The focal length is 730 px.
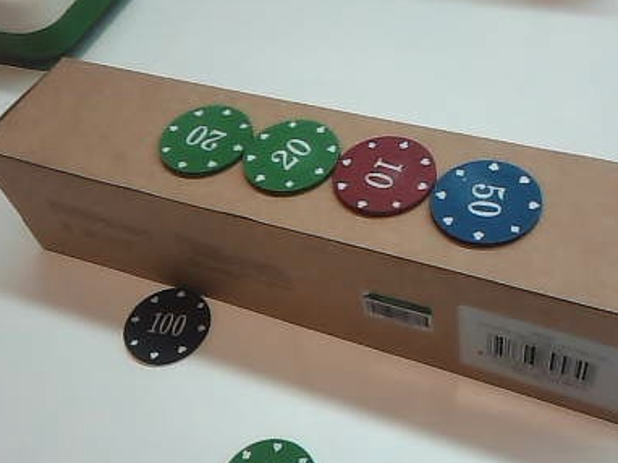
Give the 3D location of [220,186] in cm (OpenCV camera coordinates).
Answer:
(-3.3, -1.7, 28.3)

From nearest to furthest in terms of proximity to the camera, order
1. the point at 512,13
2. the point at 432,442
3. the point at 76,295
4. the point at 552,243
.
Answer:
the point at 552,243, the point at 432,442, the point at 76,295, the point at 512,13

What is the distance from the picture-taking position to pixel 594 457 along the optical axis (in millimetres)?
256

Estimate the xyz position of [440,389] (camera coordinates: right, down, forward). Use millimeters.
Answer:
(52, 62, 284)

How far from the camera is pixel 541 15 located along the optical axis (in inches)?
16.39

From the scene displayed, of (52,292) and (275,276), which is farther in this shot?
(52,292)

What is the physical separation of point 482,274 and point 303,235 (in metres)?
0.07

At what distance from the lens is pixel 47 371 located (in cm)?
32.5

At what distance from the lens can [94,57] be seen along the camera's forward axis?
0.47 meters

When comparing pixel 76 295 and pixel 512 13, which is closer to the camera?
pixel 76 295

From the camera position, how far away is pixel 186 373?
0.31m

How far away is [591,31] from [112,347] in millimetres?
297

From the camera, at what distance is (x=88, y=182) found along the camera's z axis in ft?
0.99

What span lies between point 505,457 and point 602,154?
0.16 m

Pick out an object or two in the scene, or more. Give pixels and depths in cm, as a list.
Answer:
- rectangular box (311, 259): 27.2 cm
- black chip (167, 322): 32.8 cm

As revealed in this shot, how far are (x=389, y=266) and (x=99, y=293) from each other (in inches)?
6.21

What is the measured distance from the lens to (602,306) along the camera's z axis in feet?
0.72

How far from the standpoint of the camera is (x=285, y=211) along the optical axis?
0.27 m
